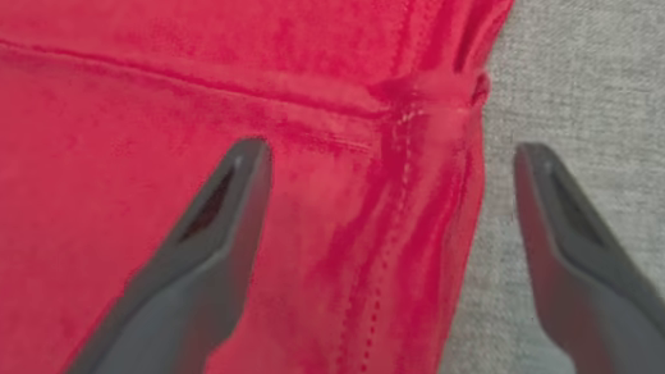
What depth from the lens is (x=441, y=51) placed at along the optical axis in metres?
0.137

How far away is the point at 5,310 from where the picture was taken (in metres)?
0.145

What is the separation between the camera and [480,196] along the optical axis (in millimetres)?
130

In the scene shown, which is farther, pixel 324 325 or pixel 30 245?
pixel 30 245

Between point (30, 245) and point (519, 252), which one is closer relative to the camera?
point (519, 252)

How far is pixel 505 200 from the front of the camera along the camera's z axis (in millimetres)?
129

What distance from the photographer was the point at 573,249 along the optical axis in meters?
0.082

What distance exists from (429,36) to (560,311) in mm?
75

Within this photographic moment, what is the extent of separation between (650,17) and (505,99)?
0.038m

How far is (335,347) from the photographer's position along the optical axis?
0.125 meters

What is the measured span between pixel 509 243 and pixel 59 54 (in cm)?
11.8

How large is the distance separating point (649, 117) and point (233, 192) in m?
0.090

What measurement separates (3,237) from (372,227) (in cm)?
8.5

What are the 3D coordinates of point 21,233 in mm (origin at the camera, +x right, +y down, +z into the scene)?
(-71, 10, 148)

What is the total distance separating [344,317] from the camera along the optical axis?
0.126m

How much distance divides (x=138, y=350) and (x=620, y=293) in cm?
5.6

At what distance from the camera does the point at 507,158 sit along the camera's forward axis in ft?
0.431

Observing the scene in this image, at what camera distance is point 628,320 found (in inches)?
2.90

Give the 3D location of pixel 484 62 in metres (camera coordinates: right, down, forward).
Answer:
(0.034, -0.028, 0.137)

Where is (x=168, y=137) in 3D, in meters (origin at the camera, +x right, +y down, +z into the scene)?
(-0.038, -0.012, 0.147)
